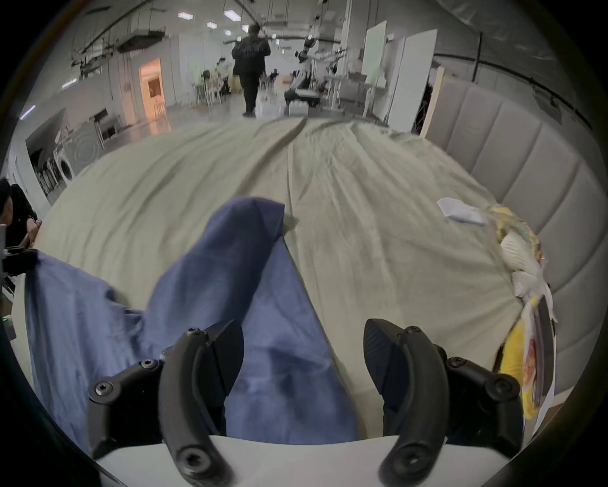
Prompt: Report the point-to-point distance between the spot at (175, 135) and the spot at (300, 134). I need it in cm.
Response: 46.3 centimetres.

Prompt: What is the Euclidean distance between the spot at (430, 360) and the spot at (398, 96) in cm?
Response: 322.1 centimetres.

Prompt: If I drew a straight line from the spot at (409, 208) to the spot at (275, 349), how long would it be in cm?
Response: 27.3 centimetres.

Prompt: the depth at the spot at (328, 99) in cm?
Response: 312.9 centimetres.

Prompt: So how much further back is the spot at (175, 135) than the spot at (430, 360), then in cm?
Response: 39.6 centimetres.

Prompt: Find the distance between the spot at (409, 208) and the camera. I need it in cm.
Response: 25.8 centimetres.

